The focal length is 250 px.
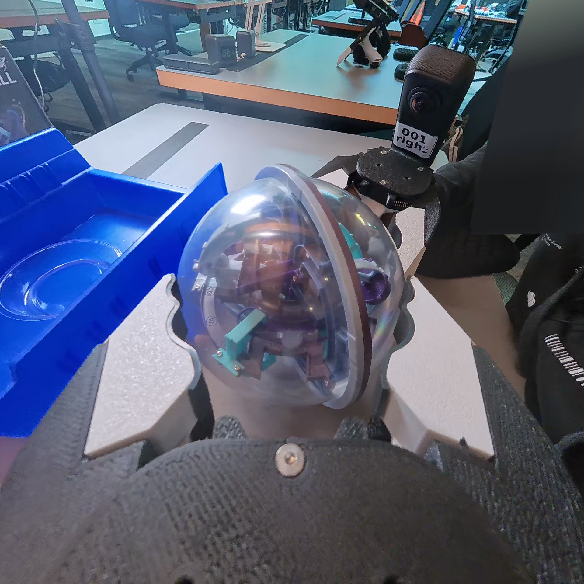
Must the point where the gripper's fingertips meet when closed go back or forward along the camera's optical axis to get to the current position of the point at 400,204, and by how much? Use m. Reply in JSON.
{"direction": "forward", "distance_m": 0.080}

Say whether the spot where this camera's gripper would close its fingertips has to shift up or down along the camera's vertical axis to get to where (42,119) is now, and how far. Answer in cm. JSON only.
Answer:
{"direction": "up", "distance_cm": 21.5}

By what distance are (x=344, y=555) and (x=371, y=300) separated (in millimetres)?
97

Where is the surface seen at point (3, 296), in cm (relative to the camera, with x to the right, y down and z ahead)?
(-28.5, 0.4, 24.2)

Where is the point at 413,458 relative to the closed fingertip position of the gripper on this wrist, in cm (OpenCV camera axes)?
(2.5, 4.9, -10.2)

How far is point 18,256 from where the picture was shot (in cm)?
27.8

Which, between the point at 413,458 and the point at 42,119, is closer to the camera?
the point at 413,458

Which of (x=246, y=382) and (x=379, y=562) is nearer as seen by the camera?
(x=379, y=562)

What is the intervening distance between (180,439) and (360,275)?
99 millimetres

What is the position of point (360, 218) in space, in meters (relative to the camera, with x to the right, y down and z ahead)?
(0.039, -0.042, 0.139)

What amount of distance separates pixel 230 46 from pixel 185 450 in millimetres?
956

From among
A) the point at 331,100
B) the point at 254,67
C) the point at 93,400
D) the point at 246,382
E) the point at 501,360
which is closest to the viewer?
the point at 93,400

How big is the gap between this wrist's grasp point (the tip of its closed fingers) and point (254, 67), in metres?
0.856

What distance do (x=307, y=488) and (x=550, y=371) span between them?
27.9cm

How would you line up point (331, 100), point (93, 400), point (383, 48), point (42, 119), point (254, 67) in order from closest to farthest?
1. point (93, 400)
2. point (42, 119)
3. point (331, 100)
4. point (254, 67)
5. point (383, 48)

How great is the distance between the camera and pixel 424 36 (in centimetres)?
218.4

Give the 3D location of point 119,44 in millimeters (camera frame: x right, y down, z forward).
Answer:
(-2823, -4047, 4007)

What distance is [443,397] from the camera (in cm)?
6.6

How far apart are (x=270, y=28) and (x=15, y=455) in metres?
6.130

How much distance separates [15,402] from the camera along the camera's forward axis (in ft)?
0.430

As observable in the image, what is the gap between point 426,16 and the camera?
3104mm

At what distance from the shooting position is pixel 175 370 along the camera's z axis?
0.073 metres

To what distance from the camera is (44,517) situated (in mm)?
45

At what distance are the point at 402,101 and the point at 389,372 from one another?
227 mm

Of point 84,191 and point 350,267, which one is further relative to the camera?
point 84,191

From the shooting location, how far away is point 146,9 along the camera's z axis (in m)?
2.738

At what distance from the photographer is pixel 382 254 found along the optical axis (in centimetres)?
13.7
